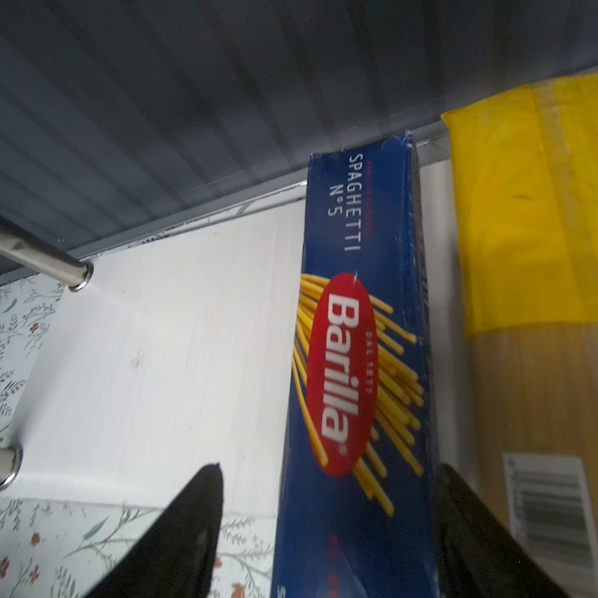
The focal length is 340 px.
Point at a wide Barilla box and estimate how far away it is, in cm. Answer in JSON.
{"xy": [355, 528], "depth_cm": 12.2}
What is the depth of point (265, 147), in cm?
38.4
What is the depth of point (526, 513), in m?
0.113
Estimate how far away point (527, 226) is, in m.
0.156
